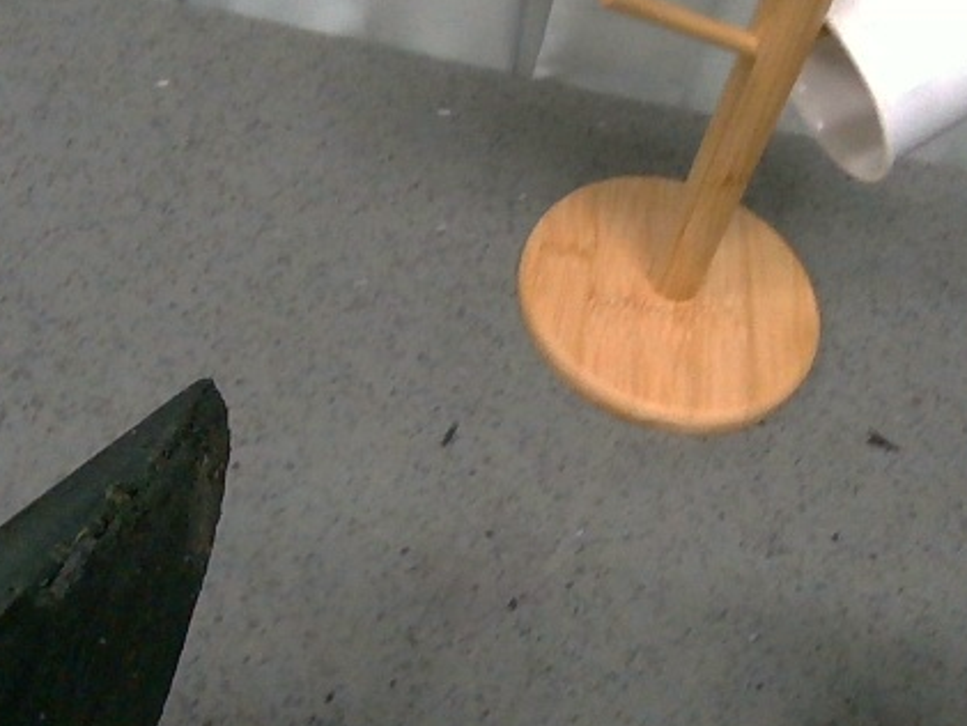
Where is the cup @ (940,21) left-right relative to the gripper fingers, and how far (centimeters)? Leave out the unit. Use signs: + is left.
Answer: -12.1
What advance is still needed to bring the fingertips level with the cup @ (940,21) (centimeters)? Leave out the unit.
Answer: 20.1
